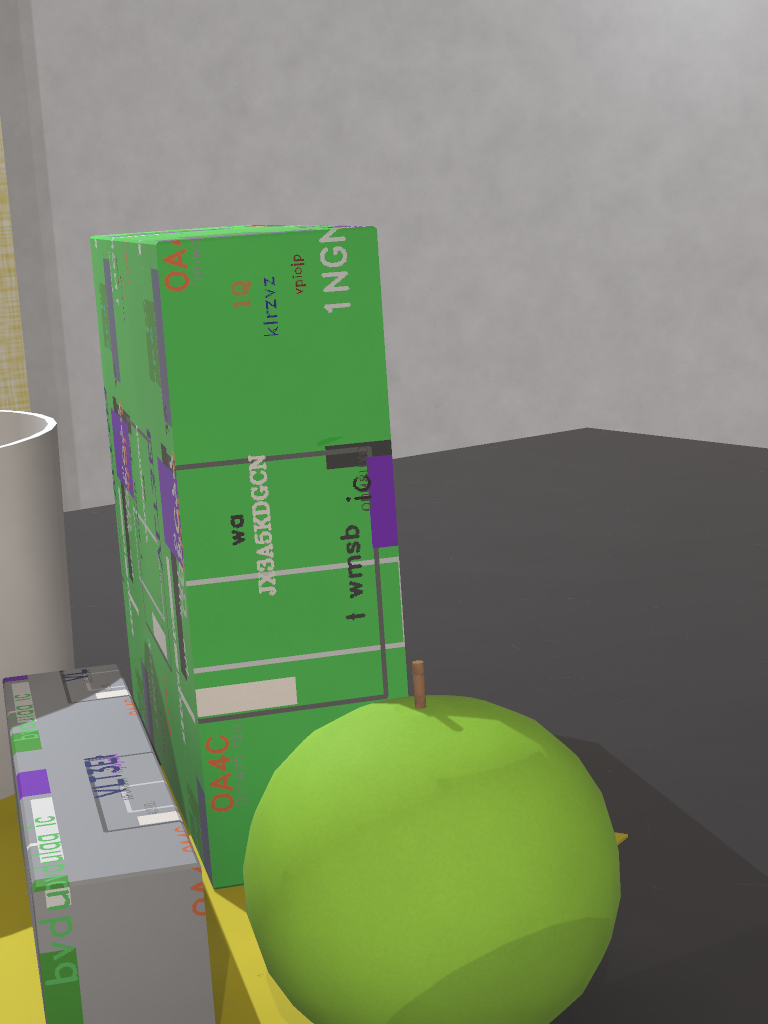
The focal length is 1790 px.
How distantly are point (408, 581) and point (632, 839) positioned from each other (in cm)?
37.2

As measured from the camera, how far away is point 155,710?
0.612 m

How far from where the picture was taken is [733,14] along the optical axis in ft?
9.439

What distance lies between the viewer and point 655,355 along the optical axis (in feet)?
9.901

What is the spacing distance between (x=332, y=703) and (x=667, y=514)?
0.540 metres

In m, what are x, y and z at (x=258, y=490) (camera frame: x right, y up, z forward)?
(-0.034, 0.006, 0.484)

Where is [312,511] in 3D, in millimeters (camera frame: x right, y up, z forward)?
(-20, 0, 489)

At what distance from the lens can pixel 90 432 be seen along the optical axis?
132.43 inches

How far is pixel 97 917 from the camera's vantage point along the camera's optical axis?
15.55 inches

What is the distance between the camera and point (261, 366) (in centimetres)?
47.9

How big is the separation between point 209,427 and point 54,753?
9.9 cm

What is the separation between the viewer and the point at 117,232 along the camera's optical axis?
3.271 m

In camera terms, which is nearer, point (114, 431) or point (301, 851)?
point (301, 851)

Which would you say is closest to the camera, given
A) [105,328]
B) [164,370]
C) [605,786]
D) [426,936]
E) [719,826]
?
[426,936]

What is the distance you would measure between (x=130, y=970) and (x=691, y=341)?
2687 millimetres

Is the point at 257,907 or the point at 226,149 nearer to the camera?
the point at 257,907

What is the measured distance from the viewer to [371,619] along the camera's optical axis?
1.632ft
